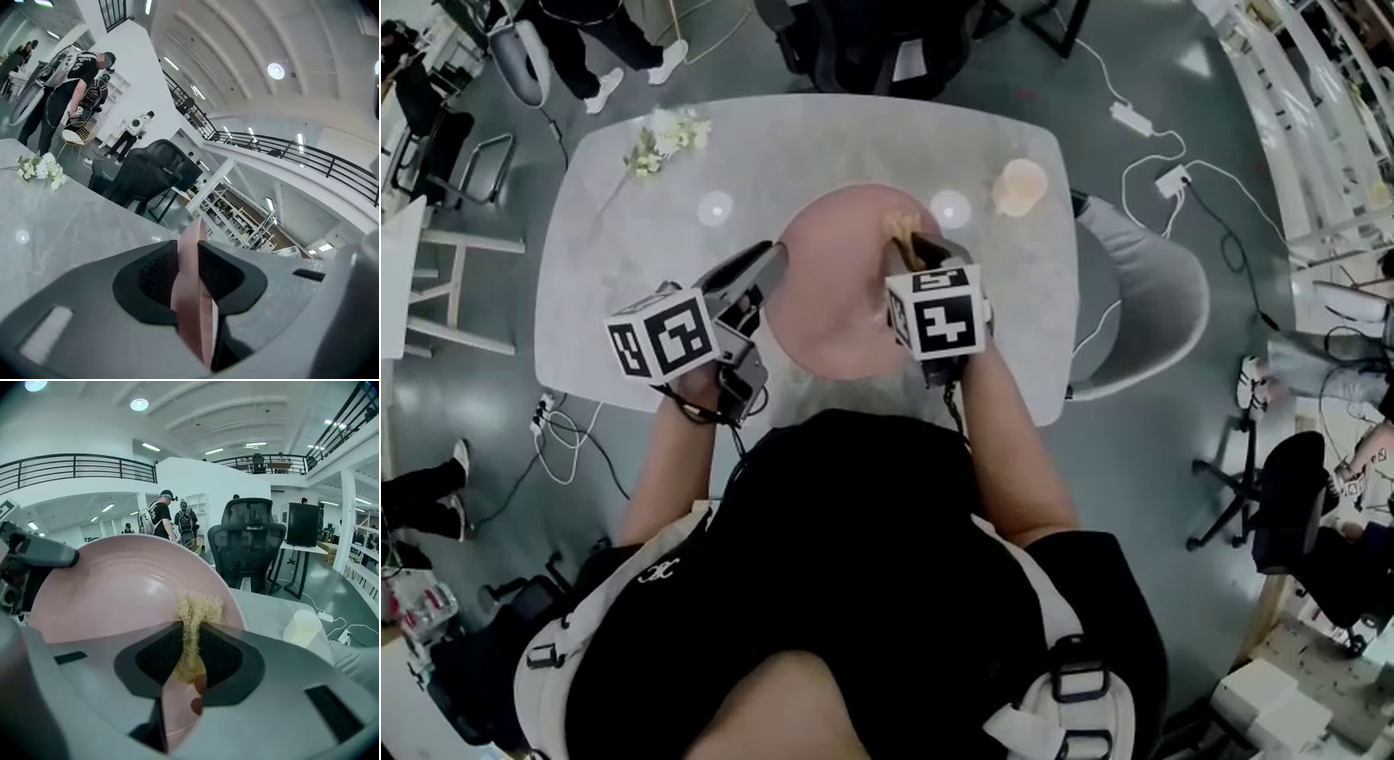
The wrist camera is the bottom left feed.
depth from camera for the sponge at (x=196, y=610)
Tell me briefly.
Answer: The camera is 10.9 cm from the sponge at (x=196, y=610).
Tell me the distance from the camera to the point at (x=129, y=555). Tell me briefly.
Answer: Looks like 12.7 cm.
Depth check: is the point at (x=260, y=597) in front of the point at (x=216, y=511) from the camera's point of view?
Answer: Yes.
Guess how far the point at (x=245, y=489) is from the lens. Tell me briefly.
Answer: Roughly 253.0 cm from the viewpoint.
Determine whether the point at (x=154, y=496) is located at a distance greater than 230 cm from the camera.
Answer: Yes.
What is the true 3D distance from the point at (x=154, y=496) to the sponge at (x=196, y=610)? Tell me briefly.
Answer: Close to 503.5 cm.
